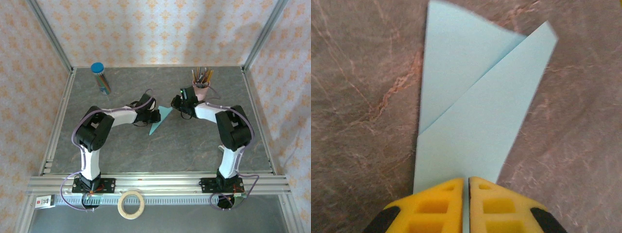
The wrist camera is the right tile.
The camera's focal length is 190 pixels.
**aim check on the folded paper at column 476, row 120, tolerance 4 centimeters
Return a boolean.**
true

